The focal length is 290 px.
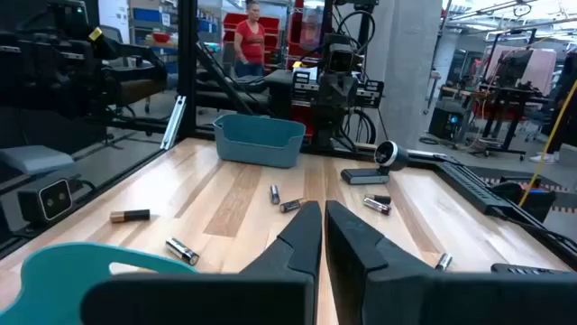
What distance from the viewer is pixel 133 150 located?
0.704 metres

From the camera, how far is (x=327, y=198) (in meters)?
0.548

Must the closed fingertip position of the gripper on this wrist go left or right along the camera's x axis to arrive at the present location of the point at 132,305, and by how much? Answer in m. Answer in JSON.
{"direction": "left", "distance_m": 0.030}

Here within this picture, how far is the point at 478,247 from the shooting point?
0.450 meters

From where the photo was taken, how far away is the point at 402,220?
502mm

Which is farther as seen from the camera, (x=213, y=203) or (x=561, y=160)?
(x=561, y=160)

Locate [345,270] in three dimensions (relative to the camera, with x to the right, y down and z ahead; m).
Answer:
(0.013, 0.027, 0.073)

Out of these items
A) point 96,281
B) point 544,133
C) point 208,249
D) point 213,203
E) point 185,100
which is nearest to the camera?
point 96,281

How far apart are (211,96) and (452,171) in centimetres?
85.2

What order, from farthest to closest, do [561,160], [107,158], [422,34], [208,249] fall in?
[561,160], [422,34], [107,158], [208,249]

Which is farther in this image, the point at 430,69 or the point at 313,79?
the point at 430,69

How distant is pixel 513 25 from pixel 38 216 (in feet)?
19.680

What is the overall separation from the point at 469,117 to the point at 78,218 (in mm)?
5428

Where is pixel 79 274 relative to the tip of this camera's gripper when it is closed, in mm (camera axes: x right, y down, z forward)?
(-186, 73, 128)

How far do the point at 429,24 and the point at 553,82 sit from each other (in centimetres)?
350.2

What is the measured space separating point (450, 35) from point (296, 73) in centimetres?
536.6

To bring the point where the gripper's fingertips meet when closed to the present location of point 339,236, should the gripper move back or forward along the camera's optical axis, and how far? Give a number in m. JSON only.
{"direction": "back", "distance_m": 0.030}

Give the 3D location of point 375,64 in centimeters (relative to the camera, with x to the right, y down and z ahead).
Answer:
(64.3, -77.5, 226.3)

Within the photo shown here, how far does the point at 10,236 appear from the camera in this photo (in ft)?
1.125

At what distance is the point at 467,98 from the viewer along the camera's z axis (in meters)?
4.851

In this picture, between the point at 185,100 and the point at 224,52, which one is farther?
the point at 224,52

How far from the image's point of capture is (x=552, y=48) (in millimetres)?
4234

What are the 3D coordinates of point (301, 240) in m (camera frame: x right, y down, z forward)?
(0.002, 0.019, 0.073)

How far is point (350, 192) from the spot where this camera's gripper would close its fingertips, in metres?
0.486

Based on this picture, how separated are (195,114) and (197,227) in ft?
1.433

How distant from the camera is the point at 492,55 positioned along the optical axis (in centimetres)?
450.0

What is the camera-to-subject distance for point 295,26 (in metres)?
2.245
